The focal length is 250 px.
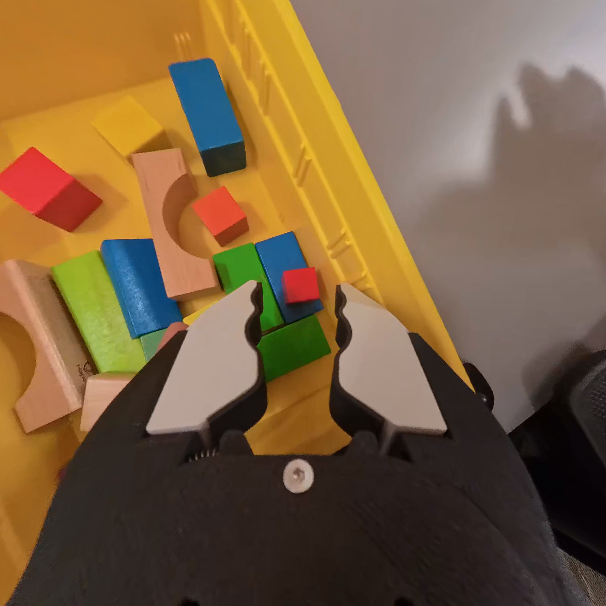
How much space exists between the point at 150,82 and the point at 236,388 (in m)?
0.241

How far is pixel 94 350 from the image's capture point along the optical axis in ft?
0.506

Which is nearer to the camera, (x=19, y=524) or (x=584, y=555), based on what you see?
(x=19, y=524)

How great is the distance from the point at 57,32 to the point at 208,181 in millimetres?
105

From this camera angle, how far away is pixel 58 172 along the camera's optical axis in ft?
0.483

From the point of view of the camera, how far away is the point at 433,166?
226 millimetres

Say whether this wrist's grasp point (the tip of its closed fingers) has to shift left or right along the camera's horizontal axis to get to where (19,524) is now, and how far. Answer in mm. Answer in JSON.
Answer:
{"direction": "left", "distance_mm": 130}

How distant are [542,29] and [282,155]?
1.101 ft

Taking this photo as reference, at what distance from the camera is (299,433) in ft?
0.592

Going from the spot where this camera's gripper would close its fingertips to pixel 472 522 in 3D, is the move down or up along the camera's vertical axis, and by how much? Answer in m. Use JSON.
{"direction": "down", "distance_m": 0.048}

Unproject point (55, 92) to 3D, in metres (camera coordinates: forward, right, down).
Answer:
(0.170, -0.166, -0.141)

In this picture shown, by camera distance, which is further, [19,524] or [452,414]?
[19,524]

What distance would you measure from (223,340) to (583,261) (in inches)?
13.25

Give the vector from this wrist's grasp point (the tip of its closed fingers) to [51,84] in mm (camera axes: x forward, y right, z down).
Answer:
(21, -162, -133)

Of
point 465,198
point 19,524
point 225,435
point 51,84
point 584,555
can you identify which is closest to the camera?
point 225,435

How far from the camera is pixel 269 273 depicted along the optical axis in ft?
0.580

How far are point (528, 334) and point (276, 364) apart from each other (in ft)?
0.741

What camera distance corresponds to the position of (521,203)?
237 millimetres

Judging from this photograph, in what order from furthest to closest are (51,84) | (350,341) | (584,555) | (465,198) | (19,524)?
(584,555) → (465,198) → (51,84) → (19,524) → (350,341)

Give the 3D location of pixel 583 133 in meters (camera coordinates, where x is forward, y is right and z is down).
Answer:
(0.255, 0.281, -0.170)

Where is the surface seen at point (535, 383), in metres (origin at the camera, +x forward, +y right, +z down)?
(0.223, 0.204, 0.070)

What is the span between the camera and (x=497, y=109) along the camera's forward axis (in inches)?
9.50

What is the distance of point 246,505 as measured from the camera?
0.046m

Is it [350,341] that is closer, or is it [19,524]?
[350,341]

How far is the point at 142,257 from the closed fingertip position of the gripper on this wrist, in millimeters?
102

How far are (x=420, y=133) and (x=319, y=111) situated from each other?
0.171 metres

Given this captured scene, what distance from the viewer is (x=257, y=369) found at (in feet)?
0.254
